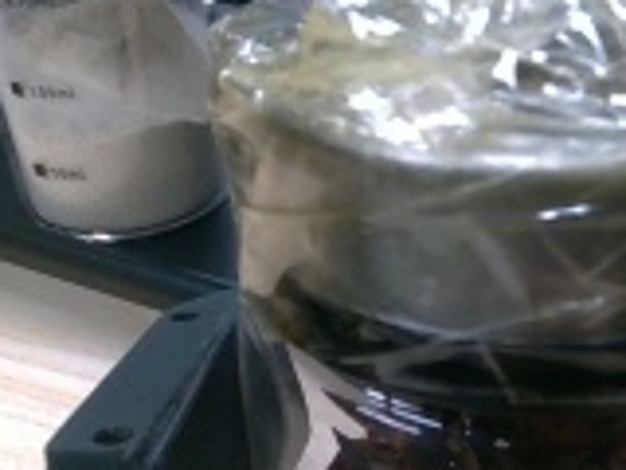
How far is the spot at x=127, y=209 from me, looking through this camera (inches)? 10.0in.
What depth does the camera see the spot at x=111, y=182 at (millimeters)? 251mm.
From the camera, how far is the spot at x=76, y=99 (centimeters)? 24.4cm.
